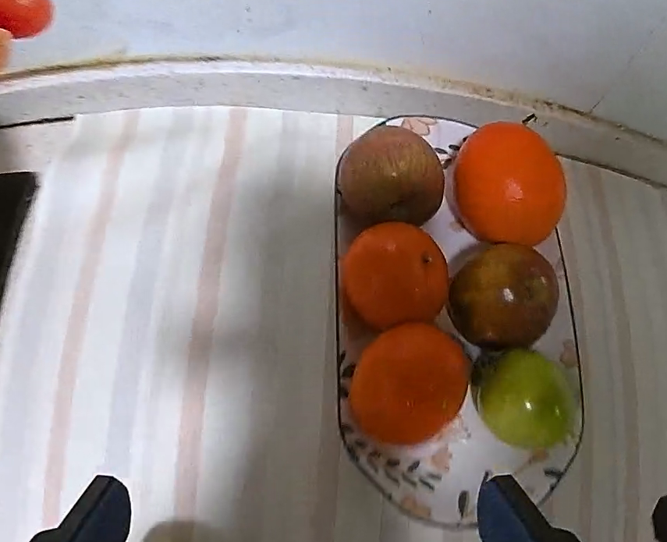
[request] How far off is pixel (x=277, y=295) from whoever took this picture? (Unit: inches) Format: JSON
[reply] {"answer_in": 12.0}
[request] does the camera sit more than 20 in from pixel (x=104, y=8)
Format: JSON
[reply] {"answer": false}
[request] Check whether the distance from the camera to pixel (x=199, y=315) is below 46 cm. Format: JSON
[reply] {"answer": true}
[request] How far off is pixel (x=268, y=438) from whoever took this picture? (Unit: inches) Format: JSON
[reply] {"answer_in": 10.5}
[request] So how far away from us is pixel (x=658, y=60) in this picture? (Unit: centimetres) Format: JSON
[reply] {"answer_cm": 28.5}
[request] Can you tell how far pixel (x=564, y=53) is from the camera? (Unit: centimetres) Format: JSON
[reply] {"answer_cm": 30.4}
